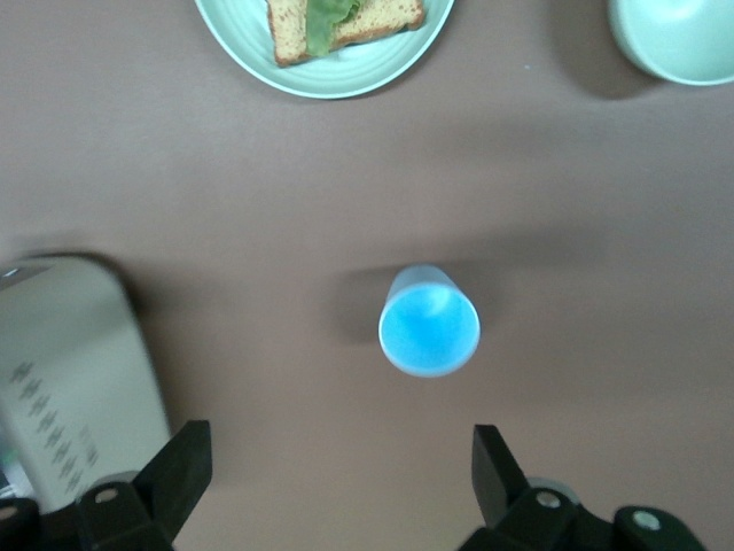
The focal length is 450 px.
Q: Looking at this photo, what's the depth of the point at <546, 117>?
A: 365mm
Q: i need the depth for the point at <512, 458>
A: 126mm
Q: Compute the depth of the point at <468, 533> in camera coordinates.
A: 519mm
